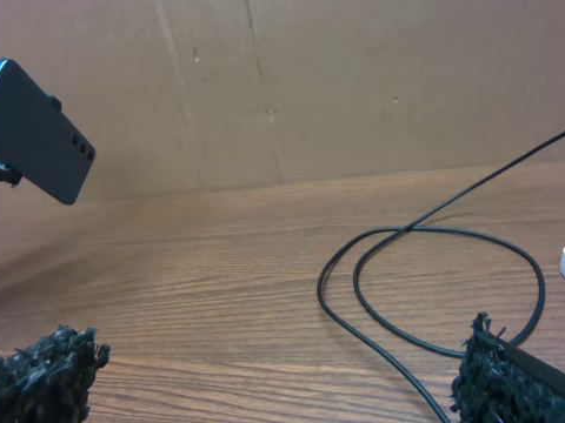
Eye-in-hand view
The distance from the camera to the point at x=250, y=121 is 62.0 centimeters.
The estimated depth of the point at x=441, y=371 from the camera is 28.3 centimeters.
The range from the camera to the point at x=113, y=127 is 67.8 centimeters.
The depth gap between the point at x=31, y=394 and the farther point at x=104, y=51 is 54.4 centimeters.
